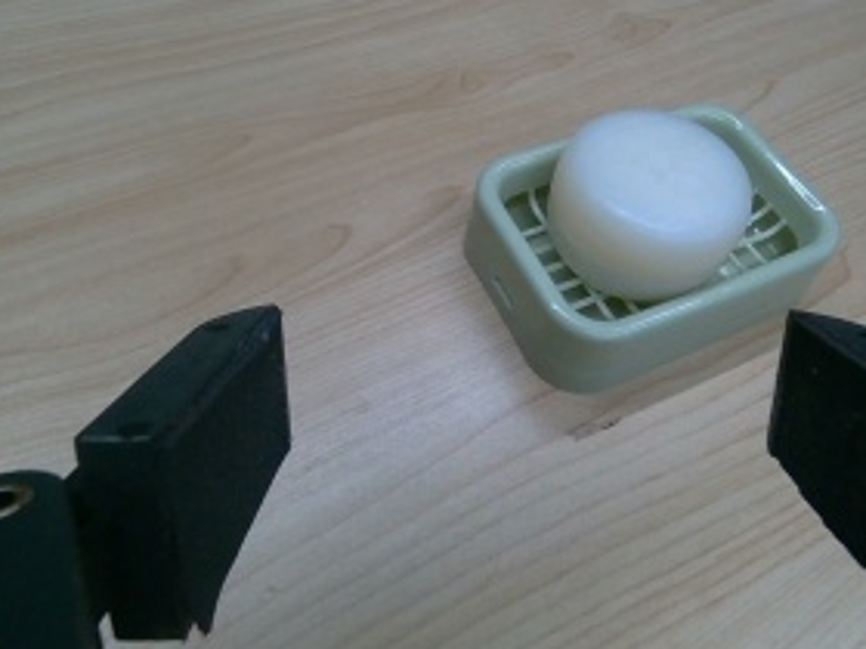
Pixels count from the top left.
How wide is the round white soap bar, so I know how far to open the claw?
6.4 cm
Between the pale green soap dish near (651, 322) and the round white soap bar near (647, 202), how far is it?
3.8 cm
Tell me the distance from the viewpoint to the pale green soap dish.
21.2 cm
